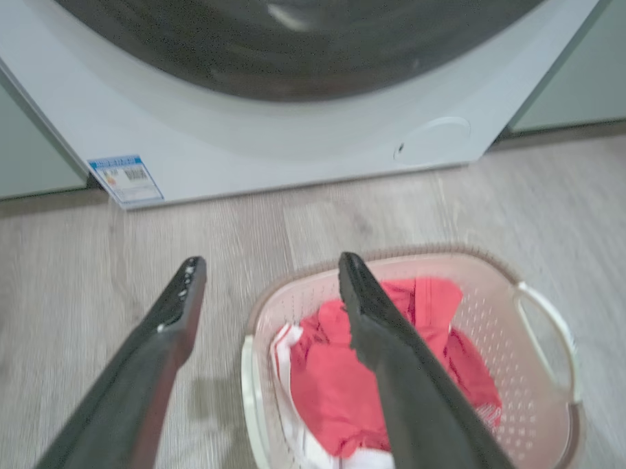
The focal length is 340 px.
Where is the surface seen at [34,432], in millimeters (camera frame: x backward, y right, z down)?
(-400, -360, 260)

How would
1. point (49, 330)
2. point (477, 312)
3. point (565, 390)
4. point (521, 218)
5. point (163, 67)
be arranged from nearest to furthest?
point (163, 67) → point (565, 390) → point (477, 312) → point (49, 330) → point (521, 218)

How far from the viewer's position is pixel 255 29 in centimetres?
28.0

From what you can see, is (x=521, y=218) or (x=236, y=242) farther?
(x=521, y=218)

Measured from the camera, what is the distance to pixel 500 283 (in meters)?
0.378

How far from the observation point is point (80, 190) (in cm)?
50.9

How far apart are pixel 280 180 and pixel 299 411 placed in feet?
1.072

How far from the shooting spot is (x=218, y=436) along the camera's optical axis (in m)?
0.420

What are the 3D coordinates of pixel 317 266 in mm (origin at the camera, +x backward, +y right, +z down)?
(-364, 5, 34)

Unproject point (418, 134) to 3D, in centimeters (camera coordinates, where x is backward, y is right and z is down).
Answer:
(-49.6, 15.1, -14.5)

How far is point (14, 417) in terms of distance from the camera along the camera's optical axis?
40.7cm

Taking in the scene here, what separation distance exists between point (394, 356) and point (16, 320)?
0.615 m

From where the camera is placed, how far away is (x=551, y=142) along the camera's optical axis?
2.240 ft

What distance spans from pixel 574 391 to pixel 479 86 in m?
0.348

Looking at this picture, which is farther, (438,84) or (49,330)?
(49,330)

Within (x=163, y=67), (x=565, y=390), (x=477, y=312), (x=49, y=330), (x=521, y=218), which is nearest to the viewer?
(x=163, y=67)

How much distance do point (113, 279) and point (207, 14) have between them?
0.414m

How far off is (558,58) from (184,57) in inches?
18.09

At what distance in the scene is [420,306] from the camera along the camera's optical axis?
1.332 feet

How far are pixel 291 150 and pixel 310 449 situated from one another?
0.368 meters

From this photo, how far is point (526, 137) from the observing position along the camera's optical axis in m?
0.682

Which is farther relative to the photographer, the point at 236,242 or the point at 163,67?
the point at 236,242

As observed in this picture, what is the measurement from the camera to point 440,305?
408 millimetres
